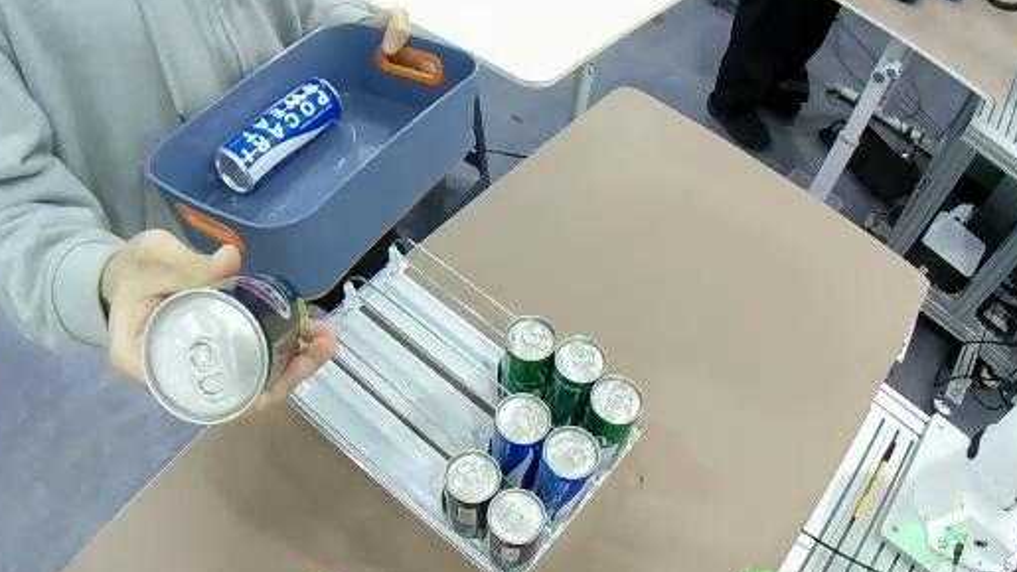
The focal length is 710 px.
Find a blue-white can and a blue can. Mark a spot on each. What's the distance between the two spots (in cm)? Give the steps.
Blue-white can: pixel (524, 421), depth ≈ 64.4 cm
Blue can: pixel (309, 107), depth ≈ 64.9 cm
Offset in the image plane ≈ 37.6 cm
Depth offset = 64.9 - 64.4 = 0.5 cm
Total distance = √(offset in the image plane² + depth offset²) = √(37.6² + 0.5²) = 37.6 cm
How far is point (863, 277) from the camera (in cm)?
98.0
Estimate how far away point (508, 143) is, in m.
2.281
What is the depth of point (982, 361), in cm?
200.8
